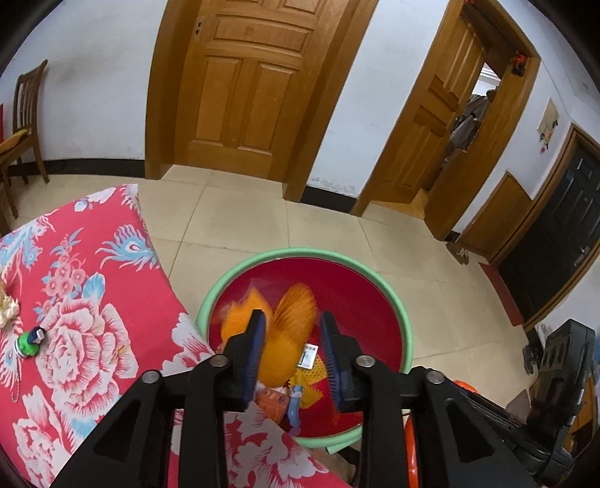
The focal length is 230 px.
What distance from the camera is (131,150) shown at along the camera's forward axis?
39.92 inches

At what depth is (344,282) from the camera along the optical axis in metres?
0.327

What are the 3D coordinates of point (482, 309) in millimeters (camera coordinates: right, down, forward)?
(1426, 395, 1297)

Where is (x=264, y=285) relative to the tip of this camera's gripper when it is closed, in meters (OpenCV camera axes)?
(-0.042, 0.005, 0.186)

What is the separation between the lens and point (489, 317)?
4.123 ft

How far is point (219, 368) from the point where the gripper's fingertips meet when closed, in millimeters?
66

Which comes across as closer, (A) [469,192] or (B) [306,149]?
(B) [306,149]

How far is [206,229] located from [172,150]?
2.287ft

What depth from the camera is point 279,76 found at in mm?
1001

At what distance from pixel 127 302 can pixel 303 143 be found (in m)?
1.184

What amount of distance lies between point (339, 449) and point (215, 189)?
133.5 centimetres

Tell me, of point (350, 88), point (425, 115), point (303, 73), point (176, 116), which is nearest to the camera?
point (350, 88)

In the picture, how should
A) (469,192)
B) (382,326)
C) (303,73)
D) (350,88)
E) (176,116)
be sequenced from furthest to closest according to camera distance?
(469,192)
(176,116)
(303,73)
(350,88)
(382,326)

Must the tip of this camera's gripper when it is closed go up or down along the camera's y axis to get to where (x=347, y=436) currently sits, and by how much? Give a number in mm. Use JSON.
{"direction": "down", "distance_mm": 136}

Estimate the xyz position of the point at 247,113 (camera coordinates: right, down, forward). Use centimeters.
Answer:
(-27.7, -84.3, 115.3)

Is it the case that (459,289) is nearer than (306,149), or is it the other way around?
(306,149)

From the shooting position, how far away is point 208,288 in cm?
83.0

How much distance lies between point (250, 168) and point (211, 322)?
1.372m

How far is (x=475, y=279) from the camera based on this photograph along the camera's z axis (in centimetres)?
154.1

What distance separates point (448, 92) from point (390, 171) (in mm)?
858

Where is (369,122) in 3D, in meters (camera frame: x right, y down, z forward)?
(0.397, -0.715, 1.043)

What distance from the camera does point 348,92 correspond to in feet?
3.014

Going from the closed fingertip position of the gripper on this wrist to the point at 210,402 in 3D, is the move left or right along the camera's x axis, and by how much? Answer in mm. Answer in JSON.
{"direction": "left", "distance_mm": 24}

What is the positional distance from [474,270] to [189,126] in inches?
99.07

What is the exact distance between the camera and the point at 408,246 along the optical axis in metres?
1.472

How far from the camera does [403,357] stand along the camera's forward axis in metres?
0.232
